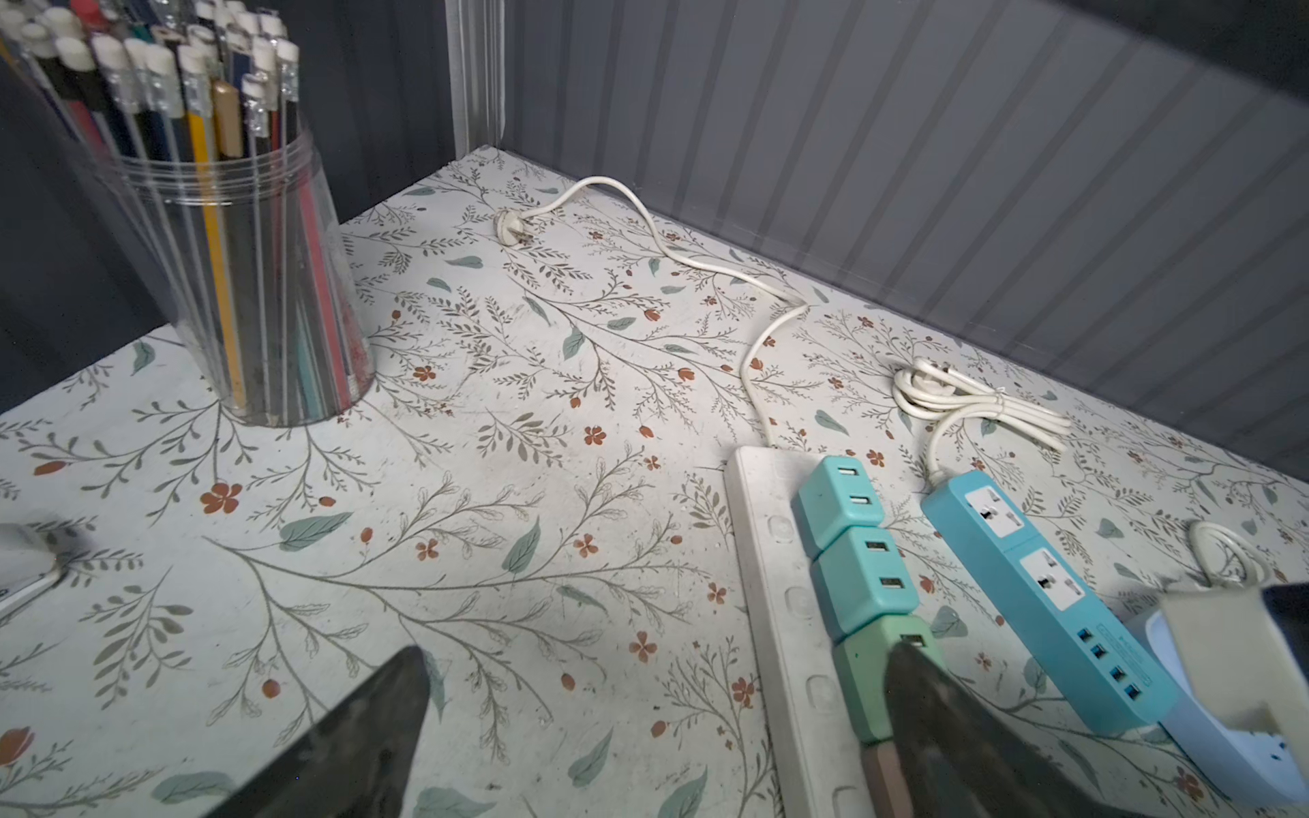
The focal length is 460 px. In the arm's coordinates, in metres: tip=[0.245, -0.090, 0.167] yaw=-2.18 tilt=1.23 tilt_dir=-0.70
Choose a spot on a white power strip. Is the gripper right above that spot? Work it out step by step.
White power strip: pixel (815, 745)
Where the gripper would land: (566, 783)
Error right in the picture ≈ 0.110 m
Error up in the picture ≈ 0.011 m
Picture right, in the arm's axes = (cos(yaw), sin(yaw)) = (cos(-2.18), sin(-2.18)) = (-0.572, -0.820)
Picture up, in the arm's axes = (-sin(yaw), cos(yaw)) = (0.820, -0.572)
Move = error right * picture right + error up * picture up = 0.110 * (-0.572, -0.820) + 0.011 * (0.820, -0.572) = (-0.054, -0.096) m
Target = tip + move = (0.245, -0.090) + (-0.054, -0.096) = (0.191, -0.186) m
Length of the move = sqrt((-0.054)^2 + (-0.096)^2) = 0.110 m
Lined up (within 0.02 m)? 0.110 >= 0.02, so no
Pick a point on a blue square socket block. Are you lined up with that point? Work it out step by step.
Blue square socket block: pixel (834, 504)
Where the gripper would land: (566, 783)
Error right in the picture ≈ 0.124 m
Error up in the picture ≈ 0.107 m
Picture right, in the arm's axes = (cos(yaw), sin(yaw)) = (cos(-2.18), sin(-2.18)) = (-0.572, -0.820)
Picture up, in the arm's axes = (-sin(yaw), cos(yaw)) = (0.820, -0.572)
Move = error right * picture right + error up * picture up = 0.124 * (-0.572, -0.820) + 0.107 * (0.820, -0.572) = (0.017, -0.163) m
Target = tip + move = (0.245, -0.090) + (0.017, -0.163) = (0.262, -0.253) m
Length of the move = sqrt(0.017^2 + (-0.163)^2) = 0.164 m
Lined up (within 0.02 m)? 0.164 >= 0.02, so no
